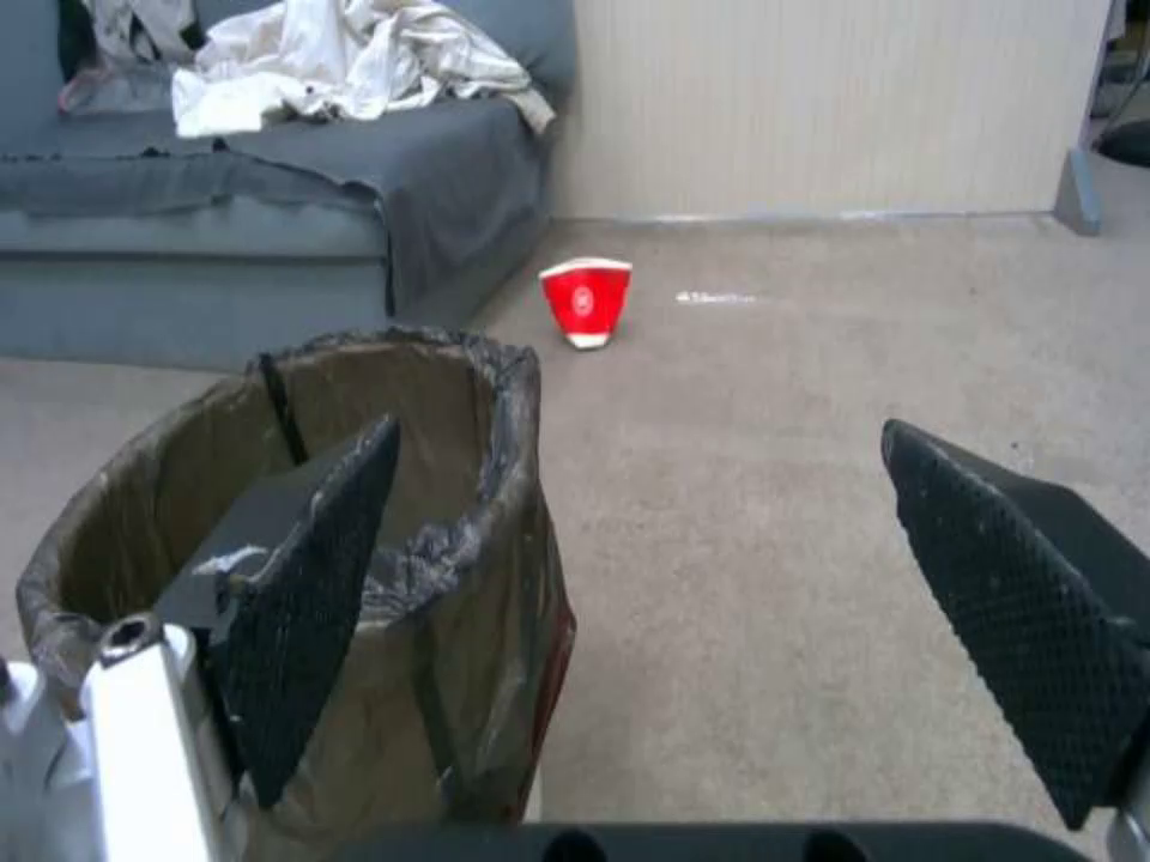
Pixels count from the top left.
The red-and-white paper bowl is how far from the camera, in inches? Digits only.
38.2

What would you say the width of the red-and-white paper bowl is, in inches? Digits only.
5.1

